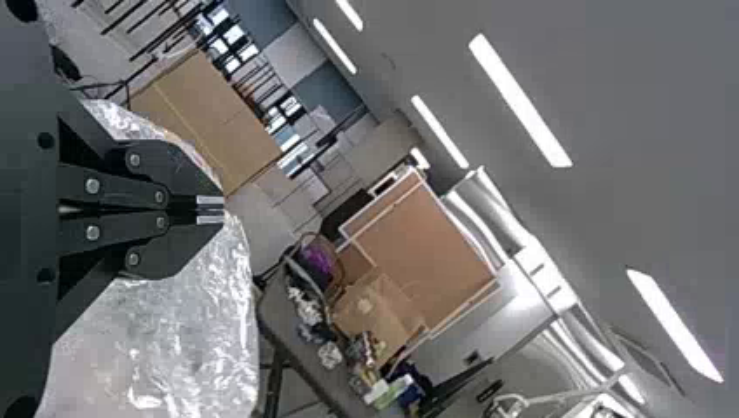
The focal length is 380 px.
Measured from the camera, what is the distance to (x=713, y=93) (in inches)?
65.33

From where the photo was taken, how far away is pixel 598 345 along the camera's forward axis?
15.694 ft

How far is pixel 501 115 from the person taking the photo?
3255 mm

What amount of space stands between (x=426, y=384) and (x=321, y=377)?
3.613m

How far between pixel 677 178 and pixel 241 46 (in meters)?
5.481

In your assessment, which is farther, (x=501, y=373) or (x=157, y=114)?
(x=501, y=373)

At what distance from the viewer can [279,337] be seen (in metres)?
1.243

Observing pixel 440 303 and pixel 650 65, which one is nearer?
pixel 650 65

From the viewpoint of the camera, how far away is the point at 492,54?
2.714 meters

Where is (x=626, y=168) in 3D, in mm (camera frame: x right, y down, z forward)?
(1616, -254, 2410)

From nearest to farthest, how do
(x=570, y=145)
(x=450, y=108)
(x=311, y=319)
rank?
(x=311, y=319), (x=570, y=145), (x=450, y=108)

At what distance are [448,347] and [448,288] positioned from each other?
160.1 cm

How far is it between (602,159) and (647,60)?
86.7cm

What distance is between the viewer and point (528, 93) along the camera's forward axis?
2.728 meters

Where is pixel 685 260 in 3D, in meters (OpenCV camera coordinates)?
(2.095, 0.357, 2.525)

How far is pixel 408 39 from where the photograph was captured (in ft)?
12.161

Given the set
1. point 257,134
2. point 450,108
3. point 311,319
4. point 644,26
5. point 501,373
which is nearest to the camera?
point 311,319

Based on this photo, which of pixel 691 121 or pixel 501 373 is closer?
pixel 691 121

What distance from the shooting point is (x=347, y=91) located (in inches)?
240.31

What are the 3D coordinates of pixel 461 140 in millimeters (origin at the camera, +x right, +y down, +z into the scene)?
(983, -768, 4312)

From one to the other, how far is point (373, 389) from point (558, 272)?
3.660 m

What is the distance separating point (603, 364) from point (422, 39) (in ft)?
14.873

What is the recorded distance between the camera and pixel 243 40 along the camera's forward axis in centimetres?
553.7
